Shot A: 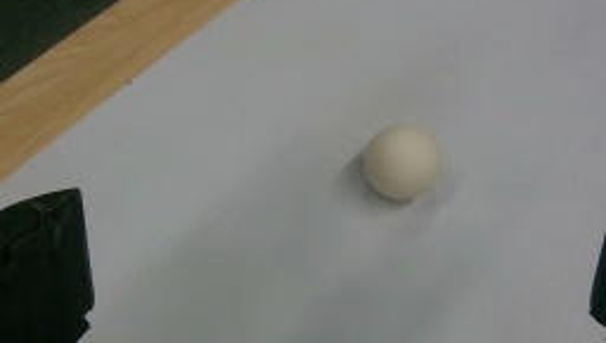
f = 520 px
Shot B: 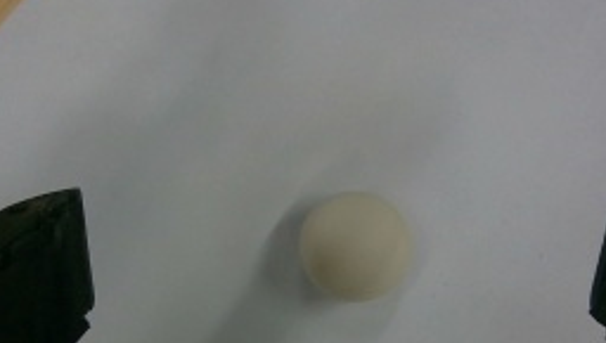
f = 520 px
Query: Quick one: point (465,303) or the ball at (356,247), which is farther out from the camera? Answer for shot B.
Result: Between the ball at (356,247) and point (465,303), the more distant from the lens is point (465,303).
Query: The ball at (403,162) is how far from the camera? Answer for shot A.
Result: From the lens, the ball at (403,162) is about 259 mm away.
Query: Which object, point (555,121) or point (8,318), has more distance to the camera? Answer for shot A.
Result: Of the two, point (555,121) and point (8,318), the farther is point (555,121).
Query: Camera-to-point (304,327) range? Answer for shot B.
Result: The scene depth at point (304,327) is 198 mm.
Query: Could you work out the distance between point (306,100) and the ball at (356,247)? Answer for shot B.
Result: The real-world distance between point (306,100) and the ball at (356,247) is approximately 77 mm.
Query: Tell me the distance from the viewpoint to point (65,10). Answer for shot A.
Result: From the lens, point (65,10) is about 1383 mm away.
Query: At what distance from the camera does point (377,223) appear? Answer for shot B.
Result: The camera is separated from point (377,223) by 173 mm.
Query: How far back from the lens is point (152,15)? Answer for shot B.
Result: From where the picture was taken, point (152,15) is about 230 mm away.
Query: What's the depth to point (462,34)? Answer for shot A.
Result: In camera coordinates, point (462,34) has a depth of 350 mm.
